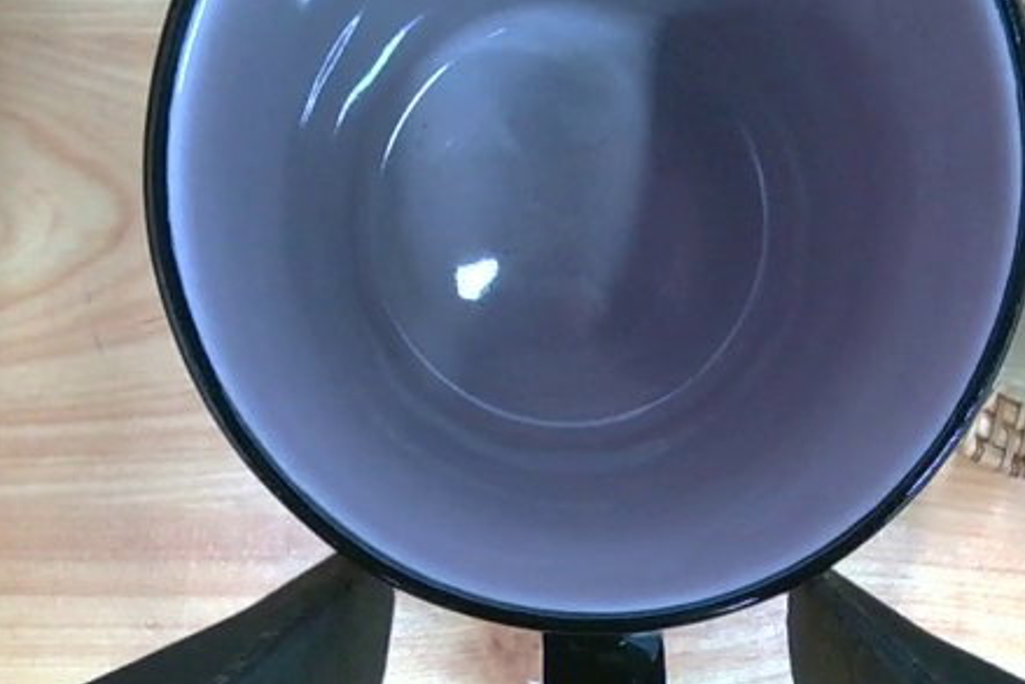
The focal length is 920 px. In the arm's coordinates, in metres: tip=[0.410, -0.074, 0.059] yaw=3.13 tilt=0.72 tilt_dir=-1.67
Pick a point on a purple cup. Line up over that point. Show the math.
Purple cup: at (594, 220)
Going straight down, the gripper lands at: (586, 569)
Error right in the picture ≈ 0.001 m
Error up in the picture ≈ 0.058 m
Picture right, in the arm's axes = (cos(yaw), sin(yaw)) = (cos(3.13), sin(3.13)) = (-1.000, 0.012)
Picture up, in the arm's axes = (-sin(yaw), cos(yaw)) = (-0.012, -1.000)
Move = error right × picture right + error up × picture up = 0.001 × (-1.000, 0.012) + 0.058 × (-0.012, -1.000) = (-0.002, -0.058) m
Target = tip + move = (0.410, -0.074) + (-0.002, -0.058) = (0.408, -0.132) m
Length of the move = √((-0.002)² + (-0.058)²) = 0.058 m
Lined up before the move (within 0.02 m)? 0.058 ≥ 0.02, so no
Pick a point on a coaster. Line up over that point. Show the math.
Coaster: at (1014, 437)
Going straight down, the gripper lands at: (586, 569)
Error right in the picture ≈ 0.093 m
Error up in the picture ≈ 0.018 m
Picture right, in the arm's axes = (cos(yaw), sin(yaw)) = (cos(3.13), sin(3.13)) = (-1.000, 0.012)
Picture up, in the arm's axes = (-sin(yaw), cos(yaw)) = (-0.012, -1.000)
Move = error right × picture right + error up × picture up = 0.093 × (-1.000, 0.012) + 0.018 × (-0.012, -1.000) = (-0.093, -0.017) m
Target = tip + move = (0.410, -0.074) + (-0.093, -0.017) = (0.317, -0.091) m
Length of the move = √((-0.093)² + (-0.017)²) = 0.095 m
Lined up before the move (within 0.02 m)? 0.095 ≥ 0.02, so no
